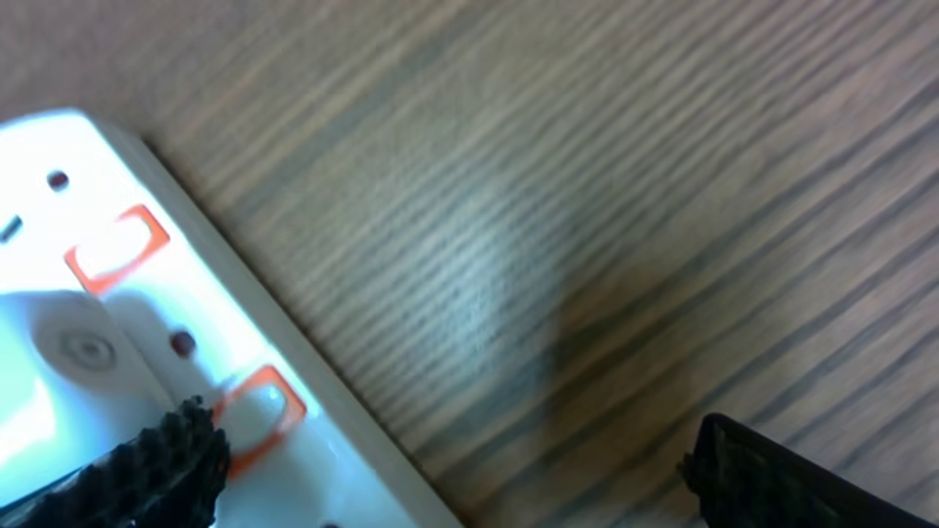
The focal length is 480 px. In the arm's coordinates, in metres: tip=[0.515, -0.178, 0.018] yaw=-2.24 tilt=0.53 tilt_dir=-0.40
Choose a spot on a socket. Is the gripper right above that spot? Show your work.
Socket: pixel (88, 338)
Going straight down, the gripper lands at: (480, 409)
Error right in the image ≈ -0.069 m
Error up in the image ≈ 0.019 m
Image right, in the arm's axes = (cos(yaw), sin(yaw)) = (cos(-2.24), sin(-2.24)) = (-0.620, -0.784)
Image up, in the arm's axes = (-sin(yaw), cos(yaw)) = (0.784, -0.620)
Move = error right * image right + error up * image up = -0.069 * (-0.620, -0.784) + 0.019 * (0.784, -0.620) = (0.058, 0.042) m
Goal = tip + move = (0.515, -0.178) + (0.058, 0.042) = (0.573, -0.136) m
Distance to move = sqrt(0.058^2 + 0.042^2) = 0.072 m
Lined up (within 0.02 m)? 0.072 >= 0.02, so no
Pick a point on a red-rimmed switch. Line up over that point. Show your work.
Red-rimmed switch: pixel (258, 411)
Going straight down, the gripper lands at: (480, 409)
Error right in the image ≈ -0.047 m
Error up in the image ≈ 0.001 m
Image right, in the arm's axes = (cos(yaw), sin(yaw)) = (cos(-2.24), sin(-2.24)) = (-0.620, -0.784)
Image up, in the arm's axes = (-sin(yaw), cos(yaw)) = (0.784, -0.620)
Move = error right * image right + error up * image up = -0.047 * (-0.620, -0.784) + 0.001 * (0.784, -0.620) = (0.030, 0.036) m
Goal = tip + move = (0.515, -0.178) + (0.030, 0.036) = (0.545, -0.142) m
Distance to move = sqrt(0.030^2 + 0.036^2) = 0.047 m
Lined up already (within 0.02 m)? 0.047 >= 0.02, so no
